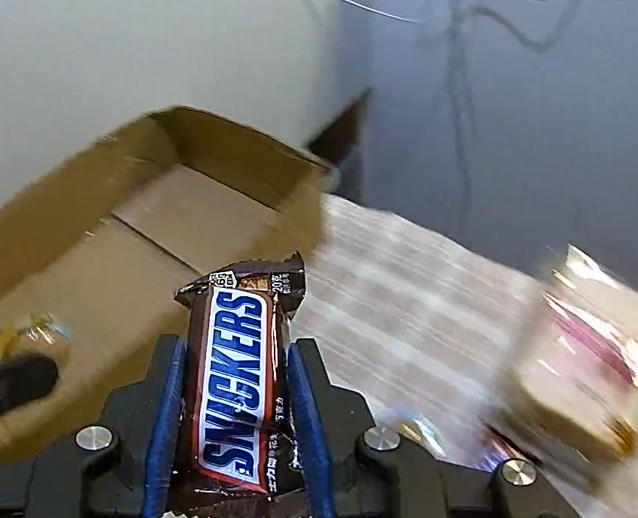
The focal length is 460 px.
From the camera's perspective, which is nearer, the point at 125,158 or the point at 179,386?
the point at 179,386

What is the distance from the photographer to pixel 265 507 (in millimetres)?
96

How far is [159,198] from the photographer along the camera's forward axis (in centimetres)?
35.1

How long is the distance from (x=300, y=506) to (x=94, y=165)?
30.7 cm

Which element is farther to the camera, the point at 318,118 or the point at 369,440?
the point at 318,118

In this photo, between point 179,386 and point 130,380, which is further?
point 130,380

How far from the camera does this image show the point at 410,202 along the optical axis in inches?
33.46

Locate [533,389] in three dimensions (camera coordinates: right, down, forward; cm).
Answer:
(10.6, 6.3, 20.3)

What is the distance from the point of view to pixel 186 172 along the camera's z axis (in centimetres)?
37.3

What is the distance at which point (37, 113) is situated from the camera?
28.8cm

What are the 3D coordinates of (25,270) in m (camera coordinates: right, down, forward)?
(-0.219, 0.011, 0.299)

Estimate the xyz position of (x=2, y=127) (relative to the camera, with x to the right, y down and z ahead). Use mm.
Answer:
(-225, -95, 267)

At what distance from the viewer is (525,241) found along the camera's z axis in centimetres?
73.6

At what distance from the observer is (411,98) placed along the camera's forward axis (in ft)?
2.301

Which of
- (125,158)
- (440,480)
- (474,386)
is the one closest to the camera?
(440,480)

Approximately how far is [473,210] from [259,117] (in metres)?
0.423

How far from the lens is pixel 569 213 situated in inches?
25.50

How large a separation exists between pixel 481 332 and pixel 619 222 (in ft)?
1.653

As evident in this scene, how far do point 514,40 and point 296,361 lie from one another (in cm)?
59.7

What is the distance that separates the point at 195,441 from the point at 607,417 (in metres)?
0.195

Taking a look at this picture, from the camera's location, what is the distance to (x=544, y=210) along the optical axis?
0.675 meters

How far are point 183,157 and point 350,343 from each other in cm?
22.2

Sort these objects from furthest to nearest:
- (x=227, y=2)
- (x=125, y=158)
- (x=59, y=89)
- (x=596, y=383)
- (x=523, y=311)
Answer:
(x=227, y=2), (x=125, y=158), (x=59, y=89), (x=523, y=311), (x=596, y=383)
